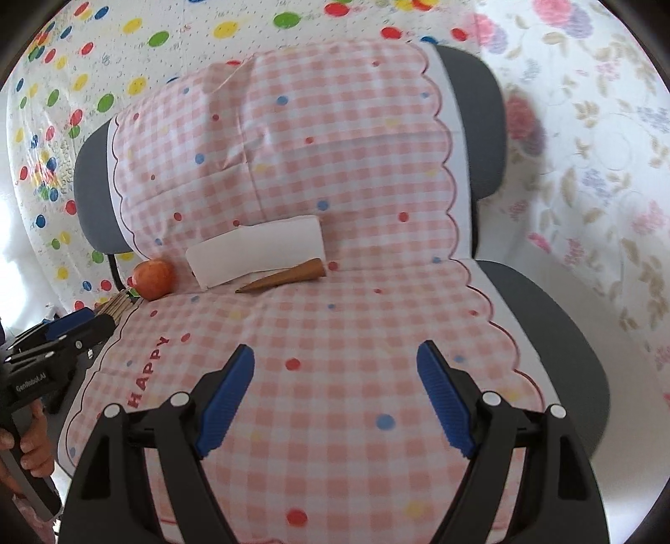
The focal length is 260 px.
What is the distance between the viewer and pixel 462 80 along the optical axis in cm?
25.6

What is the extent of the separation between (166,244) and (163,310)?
0.371 feet

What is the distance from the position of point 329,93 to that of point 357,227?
0.198m

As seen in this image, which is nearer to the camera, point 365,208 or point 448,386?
point 448,386

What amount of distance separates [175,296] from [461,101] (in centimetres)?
53.3

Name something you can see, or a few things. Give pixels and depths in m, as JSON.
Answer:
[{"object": "white folded paper", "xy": [258, 255], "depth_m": 0.378}, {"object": "brown carrot-like cone", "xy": [285, 276], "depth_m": 0.354}, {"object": "grey chair", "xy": [553, 318], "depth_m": 0.228}, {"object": "red apple", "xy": [154, 278], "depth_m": 0.358}]

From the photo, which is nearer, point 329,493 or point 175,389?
point 329,493

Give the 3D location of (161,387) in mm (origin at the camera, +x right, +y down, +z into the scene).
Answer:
(-185, 113, 215)

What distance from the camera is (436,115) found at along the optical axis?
282 millimetres

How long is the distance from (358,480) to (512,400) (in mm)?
150

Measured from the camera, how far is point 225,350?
0.261 m

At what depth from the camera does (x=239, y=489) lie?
141 millimetres

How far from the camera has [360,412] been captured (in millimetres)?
196

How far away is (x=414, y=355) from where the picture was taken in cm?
23.9

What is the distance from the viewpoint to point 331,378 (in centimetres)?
22.6

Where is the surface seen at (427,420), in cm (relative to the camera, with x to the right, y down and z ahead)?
(7.7, 11.4, 18.2)

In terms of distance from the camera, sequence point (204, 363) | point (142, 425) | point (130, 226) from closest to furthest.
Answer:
1. point (142, 425)
2. point (204, 363)
3. point (130, 226)

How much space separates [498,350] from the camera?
22.0 cm
